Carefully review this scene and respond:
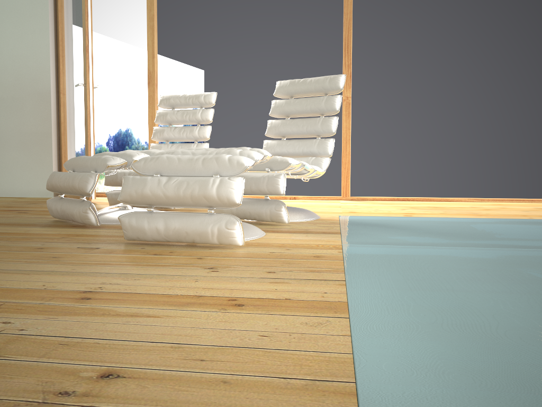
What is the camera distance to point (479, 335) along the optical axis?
99cm

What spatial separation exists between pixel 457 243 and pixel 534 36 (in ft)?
9.66

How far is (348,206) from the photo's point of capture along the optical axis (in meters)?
3.77

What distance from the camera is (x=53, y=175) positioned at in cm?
278

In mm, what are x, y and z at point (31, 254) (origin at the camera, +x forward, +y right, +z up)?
(1839, -939, -255)

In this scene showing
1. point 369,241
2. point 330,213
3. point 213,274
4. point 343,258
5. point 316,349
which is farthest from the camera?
point 330,213

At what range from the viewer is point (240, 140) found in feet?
14.8

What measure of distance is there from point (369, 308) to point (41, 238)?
5.59 feet

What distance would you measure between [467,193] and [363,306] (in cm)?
344

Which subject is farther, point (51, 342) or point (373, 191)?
point (373, 191)

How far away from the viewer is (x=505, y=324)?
1.06 m

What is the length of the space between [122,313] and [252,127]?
3.48 meters

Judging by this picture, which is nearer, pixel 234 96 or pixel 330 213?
pixel 330 213

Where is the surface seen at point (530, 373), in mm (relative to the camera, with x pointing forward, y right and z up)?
(818, 453, -320)

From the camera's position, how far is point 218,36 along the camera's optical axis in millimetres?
4473

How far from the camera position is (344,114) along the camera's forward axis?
434cm

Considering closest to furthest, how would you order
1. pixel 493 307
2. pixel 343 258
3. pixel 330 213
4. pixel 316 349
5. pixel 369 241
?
pixel 316 349 → pixel 493 307 → pixel 343 258 → pixel 369 241 → pixel 330 213

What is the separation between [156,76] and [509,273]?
3.84 m

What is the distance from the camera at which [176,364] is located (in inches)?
33.5

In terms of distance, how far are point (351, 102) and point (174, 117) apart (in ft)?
5.28

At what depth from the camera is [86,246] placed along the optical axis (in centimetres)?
201

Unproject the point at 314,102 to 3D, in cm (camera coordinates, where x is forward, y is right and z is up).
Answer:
(325, 30, 60)

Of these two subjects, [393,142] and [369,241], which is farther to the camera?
[393,142]
